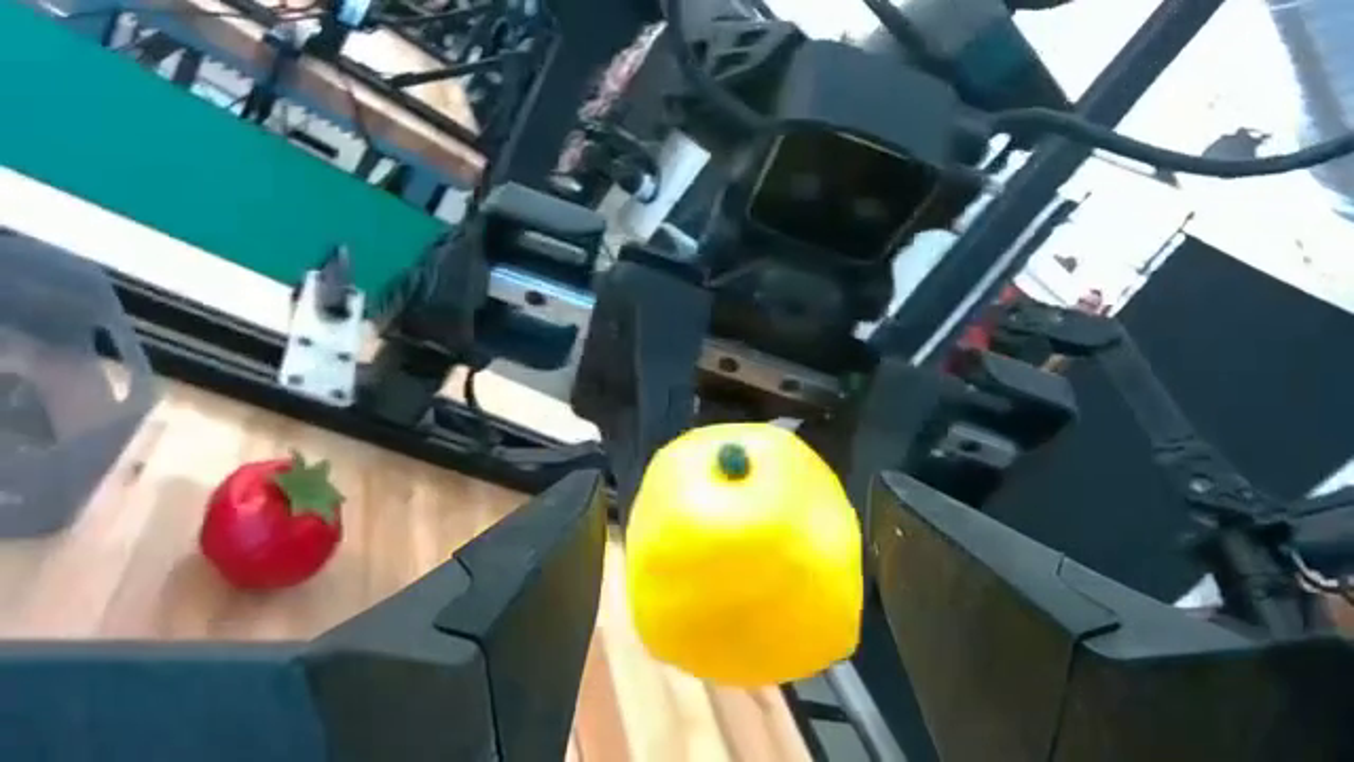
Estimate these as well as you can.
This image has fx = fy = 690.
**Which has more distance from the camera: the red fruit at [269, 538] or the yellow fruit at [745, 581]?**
red fruit

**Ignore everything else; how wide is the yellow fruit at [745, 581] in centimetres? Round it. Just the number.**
4

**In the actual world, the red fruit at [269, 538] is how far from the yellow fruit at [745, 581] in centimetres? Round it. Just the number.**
32

